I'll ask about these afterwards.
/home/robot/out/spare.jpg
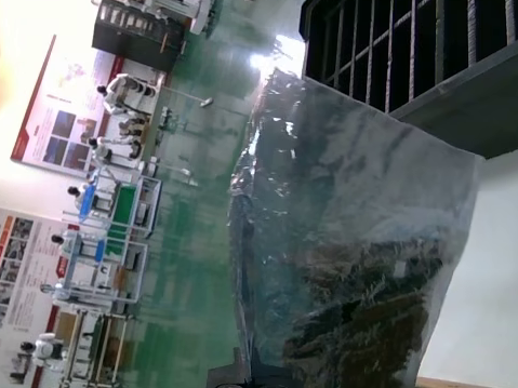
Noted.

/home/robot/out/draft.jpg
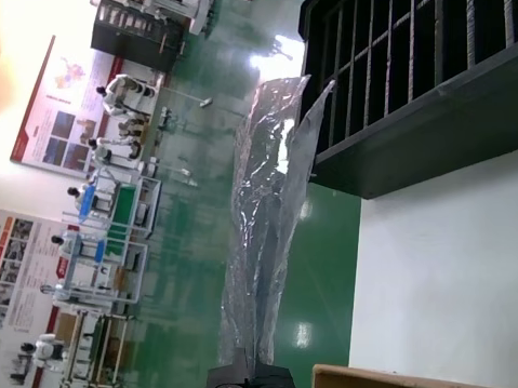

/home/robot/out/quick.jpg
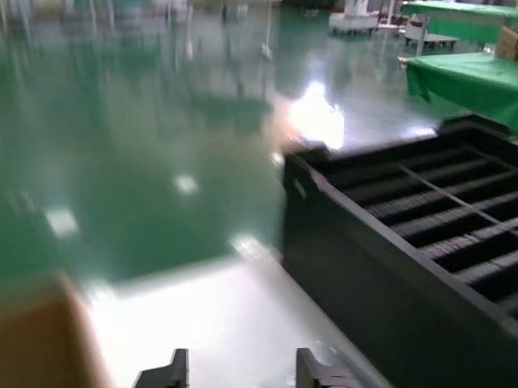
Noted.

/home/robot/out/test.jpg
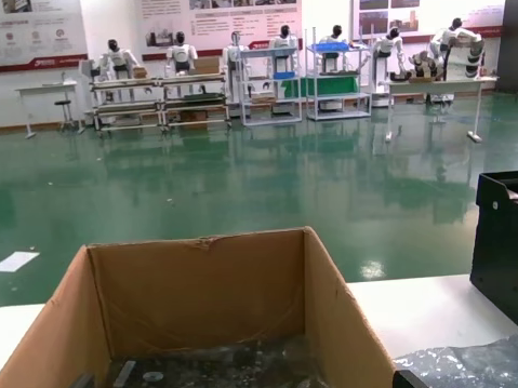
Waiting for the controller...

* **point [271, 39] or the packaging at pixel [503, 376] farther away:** point [271, 39]
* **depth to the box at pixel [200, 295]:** 0.46 m
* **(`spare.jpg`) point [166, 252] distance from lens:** 5.63 m
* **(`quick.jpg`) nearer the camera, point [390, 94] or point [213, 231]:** point [213, 231]
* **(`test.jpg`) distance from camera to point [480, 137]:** 4.90 m
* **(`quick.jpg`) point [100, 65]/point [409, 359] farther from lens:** point [100, 65]
